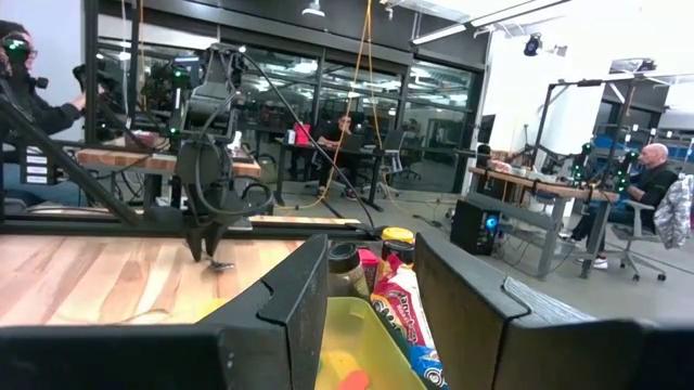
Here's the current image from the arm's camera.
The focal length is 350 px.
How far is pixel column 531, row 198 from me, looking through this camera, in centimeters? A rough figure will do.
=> 354 cm.
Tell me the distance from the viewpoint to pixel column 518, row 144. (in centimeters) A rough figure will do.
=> 375 cm.
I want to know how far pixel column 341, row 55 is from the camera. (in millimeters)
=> 4697 mm.
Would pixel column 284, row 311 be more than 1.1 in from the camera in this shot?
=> Yep.
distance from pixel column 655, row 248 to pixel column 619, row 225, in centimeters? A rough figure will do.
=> 136 cm.
